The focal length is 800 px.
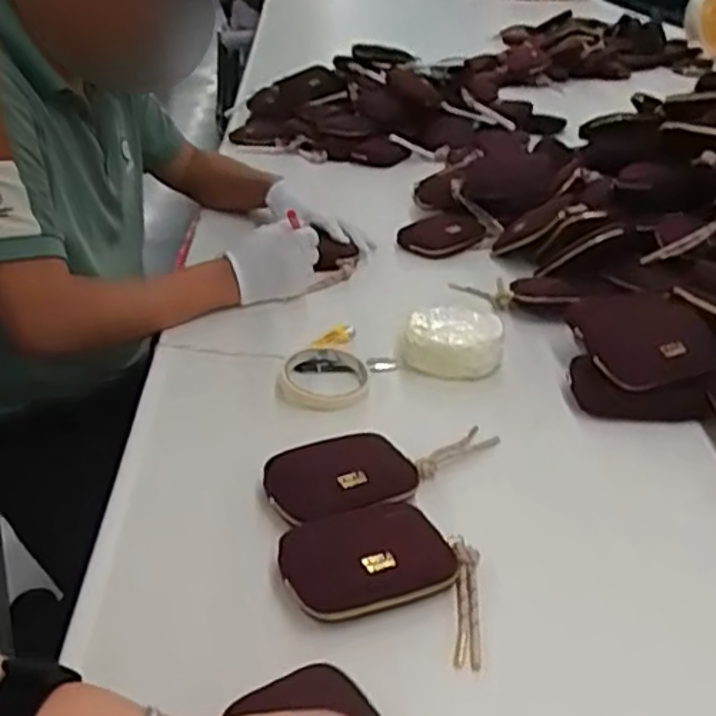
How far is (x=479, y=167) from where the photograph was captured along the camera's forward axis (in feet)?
4.01

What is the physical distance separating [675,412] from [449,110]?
1.01 metres

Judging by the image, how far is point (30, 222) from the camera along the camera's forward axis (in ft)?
2.65

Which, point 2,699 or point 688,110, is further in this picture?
point 688,110

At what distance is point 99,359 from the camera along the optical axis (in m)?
1.07

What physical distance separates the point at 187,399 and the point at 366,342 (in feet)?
0.96

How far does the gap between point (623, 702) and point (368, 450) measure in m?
0.26

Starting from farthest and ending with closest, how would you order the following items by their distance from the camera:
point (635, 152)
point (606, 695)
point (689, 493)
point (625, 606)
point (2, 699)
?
point (635, 152) → point (689, 493) → point (625, 606) → point (606, 695) → point (2, 699)

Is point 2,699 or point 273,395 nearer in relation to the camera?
point 2,699

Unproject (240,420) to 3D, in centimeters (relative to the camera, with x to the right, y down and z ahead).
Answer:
(-11.5, 6.2, 77.4)

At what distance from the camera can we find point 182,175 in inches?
49.20

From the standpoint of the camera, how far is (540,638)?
544 mm

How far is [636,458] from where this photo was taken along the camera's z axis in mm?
739

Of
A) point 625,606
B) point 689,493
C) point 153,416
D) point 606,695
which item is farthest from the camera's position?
point 153,416

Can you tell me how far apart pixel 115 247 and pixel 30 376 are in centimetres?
22.2

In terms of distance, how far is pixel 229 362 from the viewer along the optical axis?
33.33 inches

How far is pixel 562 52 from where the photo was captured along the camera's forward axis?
7.393 ft

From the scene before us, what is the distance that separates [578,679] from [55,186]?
29.25 inches

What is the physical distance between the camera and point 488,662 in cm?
51.0

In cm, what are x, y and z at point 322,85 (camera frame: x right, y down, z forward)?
(-7.5, -54.9, 164.4)

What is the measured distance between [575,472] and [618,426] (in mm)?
68

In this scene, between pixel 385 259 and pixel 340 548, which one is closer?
pixel 340 548

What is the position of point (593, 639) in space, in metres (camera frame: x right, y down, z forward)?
(0.162, 0.195, 0.560)
